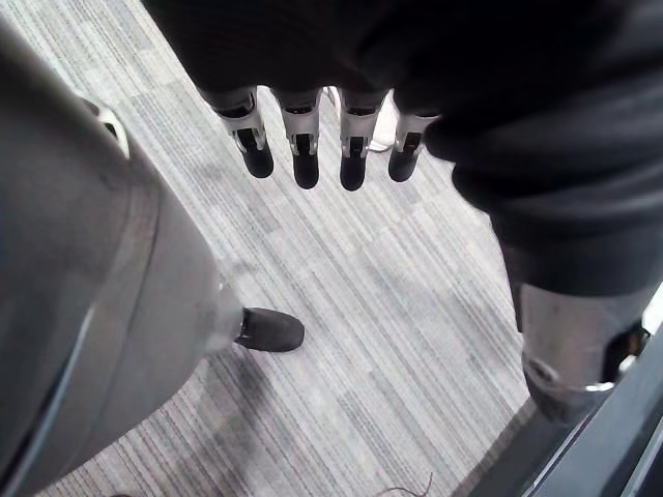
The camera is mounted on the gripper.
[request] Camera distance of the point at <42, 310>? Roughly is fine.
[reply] 10 cm
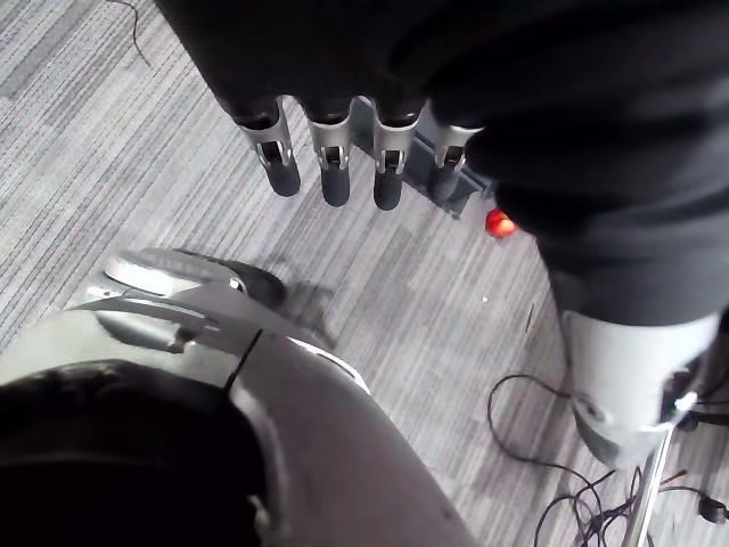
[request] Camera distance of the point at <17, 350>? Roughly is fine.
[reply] 13 cm
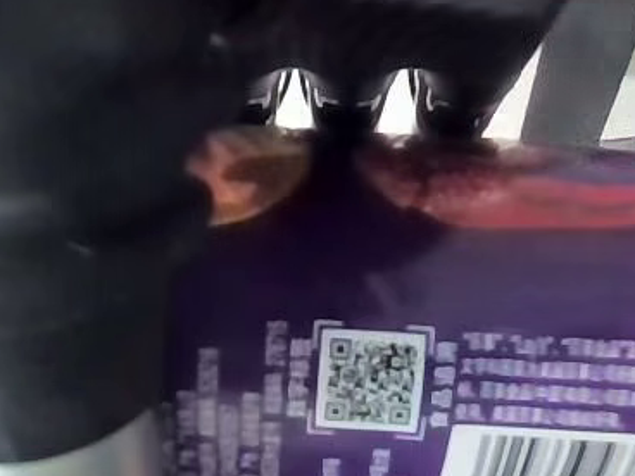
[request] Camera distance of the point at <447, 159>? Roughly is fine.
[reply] 9 cm
